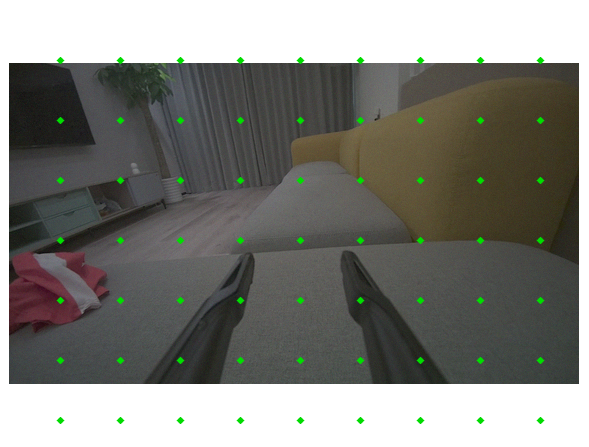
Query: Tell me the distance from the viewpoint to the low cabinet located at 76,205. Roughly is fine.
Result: The z-distance from the camera to the low cabinet located at 76,205 is 1.8 metres.
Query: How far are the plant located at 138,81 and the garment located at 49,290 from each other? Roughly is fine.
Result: The 3D distance between the plant located at 138,81 and the garment located at 49,290 comes to 3.3 metres.
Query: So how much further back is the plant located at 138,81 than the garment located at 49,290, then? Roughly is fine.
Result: The distance from the camera to the plant located at 138,81 exceeds that to the garment located at 49,290 by 2.2 metres.
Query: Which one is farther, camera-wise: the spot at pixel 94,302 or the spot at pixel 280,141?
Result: Between the spot at pixel 94,302 and the spot at pixel 280,141, the more distant from the lens is the spot at pixel 280,141.
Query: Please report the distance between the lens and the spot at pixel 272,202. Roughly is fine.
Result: In camera coordinates, the spot at pixel 272,202 has a depth of 1.0 metres.
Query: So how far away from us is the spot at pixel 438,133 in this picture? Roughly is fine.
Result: Along the camera's viewing axis, the spot at pixel 438,133 is 0.5 metres out.
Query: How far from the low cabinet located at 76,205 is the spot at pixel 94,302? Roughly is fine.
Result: distance from the spot at pixel 94,302 to the low cabinet located at 76,205 is roughly 2.1 metres
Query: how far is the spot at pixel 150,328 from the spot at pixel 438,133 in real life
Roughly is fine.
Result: distance from the spot at pixel 438,133 to the spot at pixel 150,328 is roughly 0.7 metres
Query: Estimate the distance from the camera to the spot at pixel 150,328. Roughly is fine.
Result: The range from the camera to the spot at pixel 150,328 is 0.3 metres.
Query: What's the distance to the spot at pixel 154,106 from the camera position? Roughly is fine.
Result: The distance between the lens and the spot at pixel 154,106 is 3.2 metres.
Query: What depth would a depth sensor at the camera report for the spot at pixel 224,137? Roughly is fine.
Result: In this image, the depth of the spot at pixel 224,137 is roughly 3.5 metres.
